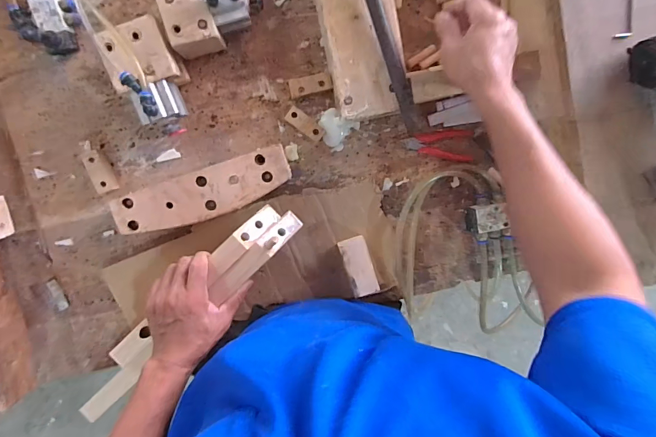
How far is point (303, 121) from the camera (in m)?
0.573
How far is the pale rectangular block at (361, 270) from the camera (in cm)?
61.0
